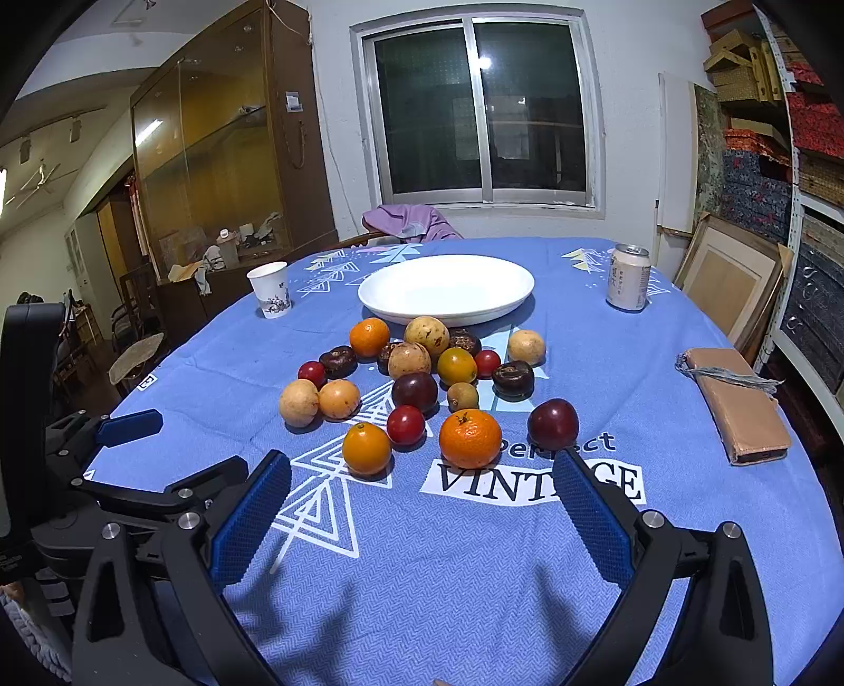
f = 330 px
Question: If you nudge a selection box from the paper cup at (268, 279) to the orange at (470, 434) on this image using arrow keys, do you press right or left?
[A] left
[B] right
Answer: B

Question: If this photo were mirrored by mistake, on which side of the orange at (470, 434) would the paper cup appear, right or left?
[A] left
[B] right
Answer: B

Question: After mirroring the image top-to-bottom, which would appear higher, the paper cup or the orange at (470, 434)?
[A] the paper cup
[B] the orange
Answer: B

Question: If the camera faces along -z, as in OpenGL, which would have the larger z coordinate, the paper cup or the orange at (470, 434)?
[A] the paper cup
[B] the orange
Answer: B

